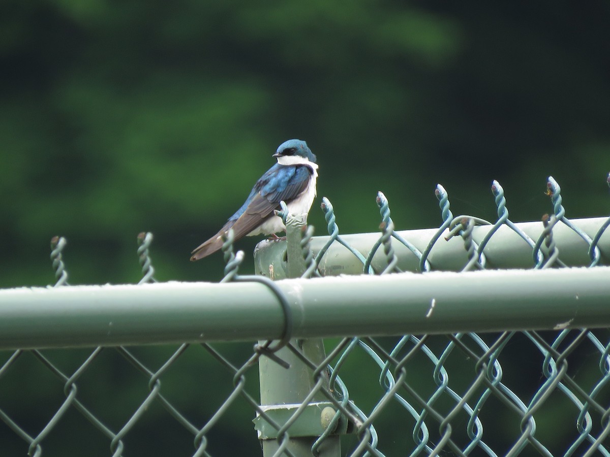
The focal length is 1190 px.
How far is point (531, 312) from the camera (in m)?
0.852
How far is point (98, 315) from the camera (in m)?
0.828
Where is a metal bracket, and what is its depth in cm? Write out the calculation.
Position in the image: (302, 422)
Edge pixels: (252, 421), (345, 420)
Apparent size = sqrt((345 - 252)**2 + (421 - 420)**2) = 93 px
Physical size ~ 7.5 cm
Depth = focal length * physical size / apparent size = 1190 * 7.5 / 93 = 96.0 cm
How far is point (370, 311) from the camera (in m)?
0.842
